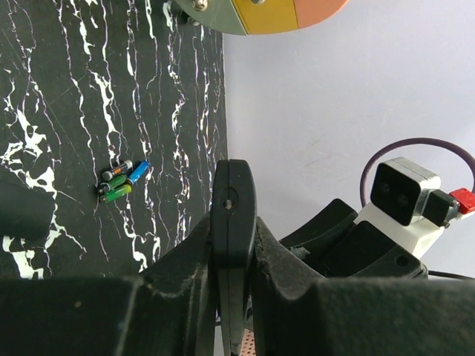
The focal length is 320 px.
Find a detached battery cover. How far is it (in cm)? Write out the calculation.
Location: (16, 208)
Endpoints: (8, 235), (21, 186)
Size in the image = sqrt((21 - 8)^2 + (235 - 186)^2) = 51 px
Actual size: about 3.7 cm
Distance from the camera = focal length * actual size / size in the image = 320 * 3.7 / 51 = 23.2 cm
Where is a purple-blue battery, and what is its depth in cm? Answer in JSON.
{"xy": [143, 167], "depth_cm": 39.7}
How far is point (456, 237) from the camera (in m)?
0.710
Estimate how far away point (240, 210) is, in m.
0.096
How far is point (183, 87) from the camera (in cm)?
51.3
